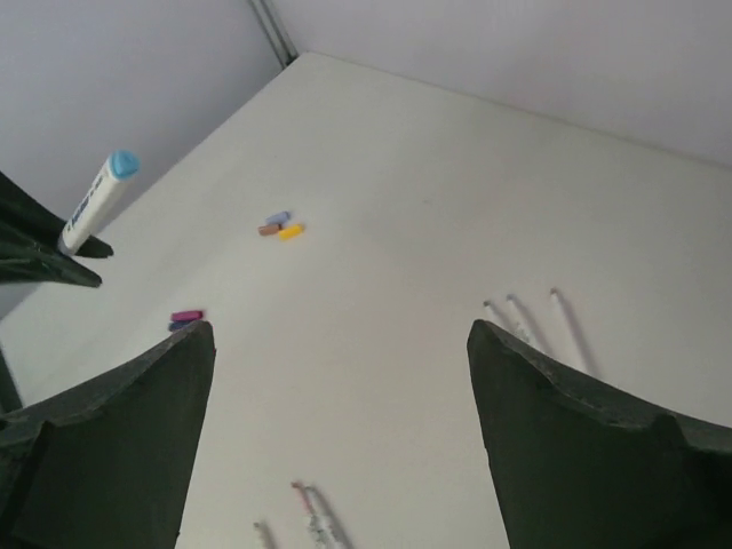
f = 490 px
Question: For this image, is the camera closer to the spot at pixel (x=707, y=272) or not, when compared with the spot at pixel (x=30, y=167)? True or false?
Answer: True.

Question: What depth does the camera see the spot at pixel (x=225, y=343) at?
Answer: 56.8 cm.

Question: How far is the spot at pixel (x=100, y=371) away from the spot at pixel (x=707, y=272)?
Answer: 67.0 cm.

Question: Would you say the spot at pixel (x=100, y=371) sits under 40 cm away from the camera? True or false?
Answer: False.

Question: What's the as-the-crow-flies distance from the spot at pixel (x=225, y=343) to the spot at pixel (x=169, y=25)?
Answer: 54.2 cm.

